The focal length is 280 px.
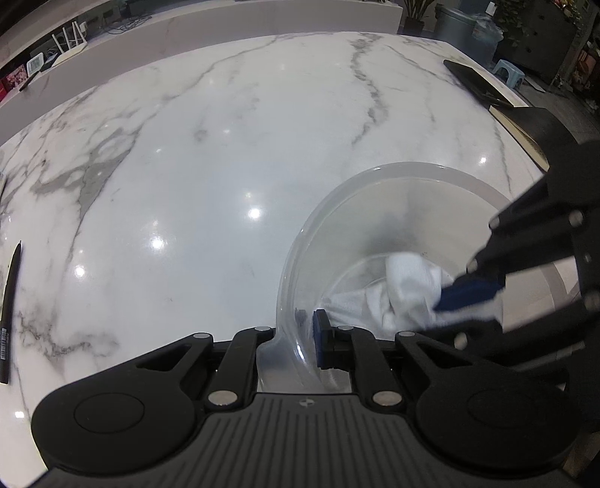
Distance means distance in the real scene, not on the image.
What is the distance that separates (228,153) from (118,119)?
0.494ft

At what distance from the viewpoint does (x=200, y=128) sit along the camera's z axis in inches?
8.82

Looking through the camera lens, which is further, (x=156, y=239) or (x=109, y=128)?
(x=109, y=128)

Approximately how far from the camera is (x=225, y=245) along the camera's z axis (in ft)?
0.567

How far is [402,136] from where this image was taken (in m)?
0.245

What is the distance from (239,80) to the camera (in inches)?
10.72

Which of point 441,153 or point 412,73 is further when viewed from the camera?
point 412,73

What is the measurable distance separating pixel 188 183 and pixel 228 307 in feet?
0.333

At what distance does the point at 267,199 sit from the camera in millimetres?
193

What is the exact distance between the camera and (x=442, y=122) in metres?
0.267

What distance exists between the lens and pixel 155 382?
0.061 metres

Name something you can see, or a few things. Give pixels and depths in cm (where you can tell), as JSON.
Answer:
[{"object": "cloth", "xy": [397, 296]}, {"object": "clear plastic bowl", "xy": [379, 180]}, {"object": "black notebook", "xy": [532, 127]}, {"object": "dark phone", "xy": [472, 80], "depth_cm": 32.1}]

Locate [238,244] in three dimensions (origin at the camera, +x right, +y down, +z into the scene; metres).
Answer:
(-0.042, -0.004, 0.174)

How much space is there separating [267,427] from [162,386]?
0.100ft

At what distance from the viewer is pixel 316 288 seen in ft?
0.509

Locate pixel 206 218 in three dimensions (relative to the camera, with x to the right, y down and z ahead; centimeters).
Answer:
(-6.6, -2.2, 18.0)

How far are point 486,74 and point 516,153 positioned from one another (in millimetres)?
290

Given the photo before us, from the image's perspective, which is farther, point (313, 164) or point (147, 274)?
point (313, 164)
